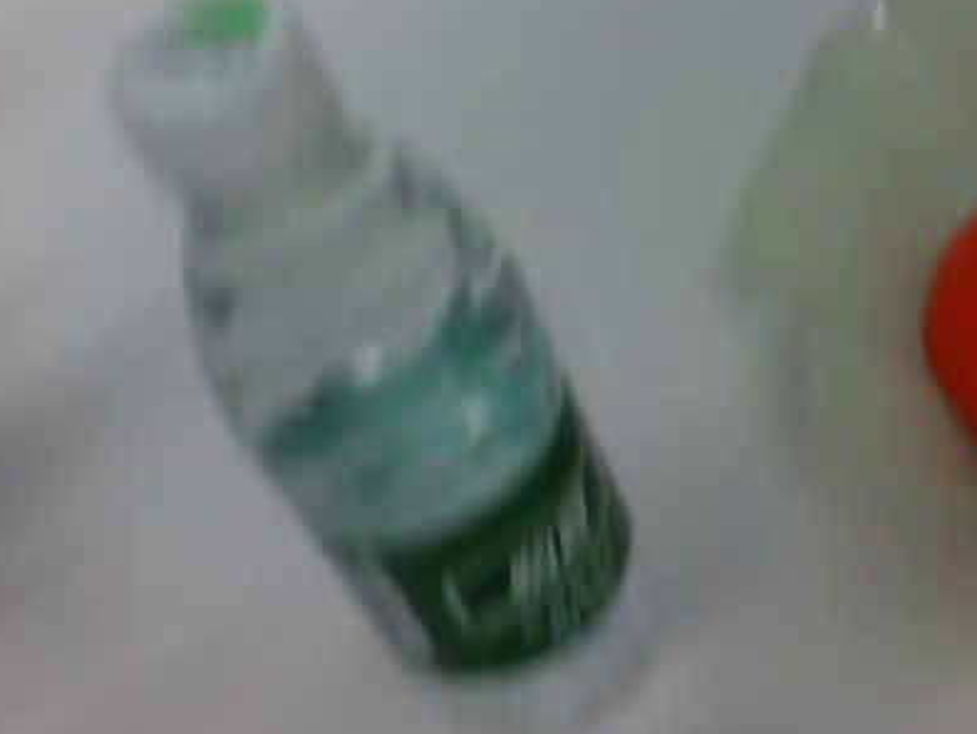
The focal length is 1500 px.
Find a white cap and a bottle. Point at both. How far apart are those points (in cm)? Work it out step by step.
White cap: at (226, 105), depth ≈ 22.1 cm
Bottle: at (375, 353), depth ≈ 25.2 cm
Difference in the image plane ≈ 4.4 cm
Depth difference = 25.2 − 22.1 = 3.1 cm
Straight-line distance = √(difference in the image plane² + depth difference²) = √(4.4² + 3.1²) = 5.4 cm
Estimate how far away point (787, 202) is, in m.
0.353
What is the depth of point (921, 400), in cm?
32.5
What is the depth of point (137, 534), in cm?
40.0
